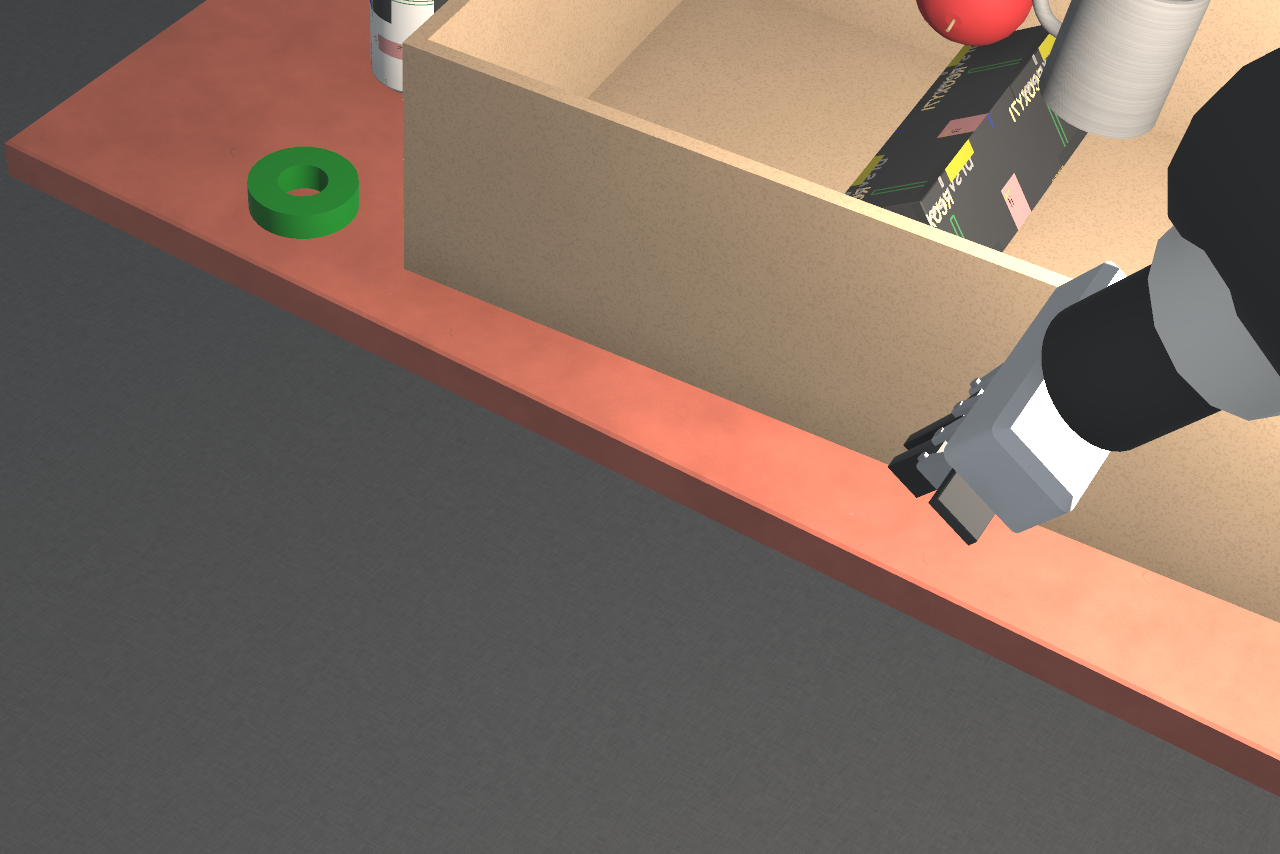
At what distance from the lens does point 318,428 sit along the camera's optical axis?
251.1 cm

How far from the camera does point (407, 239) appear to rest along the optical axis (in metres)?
1.618

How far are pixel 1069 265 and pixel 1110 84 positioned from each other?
123 mm

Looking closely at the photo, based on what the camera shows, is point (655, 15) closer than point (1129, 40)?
No

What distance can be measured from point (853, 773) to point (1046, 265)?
2.296ft

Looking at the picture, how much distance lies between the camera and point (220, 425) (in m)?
2.506

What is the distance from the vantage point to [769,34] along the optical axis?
1.836 metres

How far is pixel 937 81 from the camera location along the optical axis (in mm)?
1701

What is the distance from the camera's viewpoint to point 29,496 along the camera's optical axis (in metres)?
2.424

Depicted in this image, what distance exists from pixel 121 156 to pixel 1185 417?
0.926 m

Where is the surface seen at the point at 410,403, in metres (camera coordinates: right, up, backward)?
(-0.221, 0.023, -2.543)

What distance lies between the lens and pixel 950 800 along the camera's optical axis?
7.298ft

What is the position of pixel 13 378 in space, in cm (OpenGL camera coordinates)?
(-60.3, 4.7, -253.8)

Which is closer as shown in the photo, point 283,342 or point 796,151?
point 796,151

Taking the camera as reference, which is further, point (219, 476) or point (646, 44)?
point (219, 476)

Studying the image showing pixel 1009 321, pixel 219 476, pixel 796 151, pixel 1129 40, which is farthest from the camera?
pixel 219 476

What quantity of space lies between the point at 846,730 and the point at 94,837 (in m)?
0.639

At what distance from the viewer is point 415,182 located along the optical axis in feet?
5.197

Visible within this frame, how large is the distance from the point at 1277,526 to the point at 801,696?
923 millimetres

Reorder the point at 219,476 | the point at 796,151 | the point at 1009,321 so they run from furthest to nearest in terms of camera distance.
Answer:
1. the point at 219,476
2. the point at 796,151
3. the point at 1009,321

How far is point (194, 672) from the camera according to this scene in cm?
228.1

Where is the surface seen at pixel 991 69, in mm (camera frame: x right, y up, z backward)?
(223, 227, -1676)

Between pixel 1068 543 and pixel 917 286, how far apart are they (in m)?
0.178
